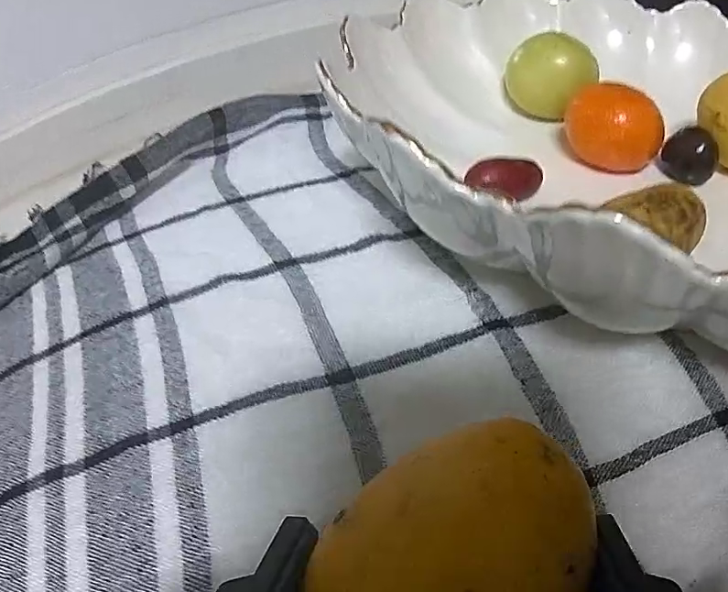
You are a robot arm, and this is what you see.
1. Okay, the surface at 570,509 versus the surface at 302,286: which one's closer to the camera? Reply in plain English.
The surface at 570,509 is nearer the lens.
2. i need the depth for the surface at 613,416
Reply in plain English.
15.2 cm or so.
3. Does the surface at 513,70 lie farther from the camera than the surface at 456,299?
Yes
4. In the actual world, the surface at 570,509 is how far from the surface at 231,452? Reply in plain English.
Straight line: 10.6 cm.
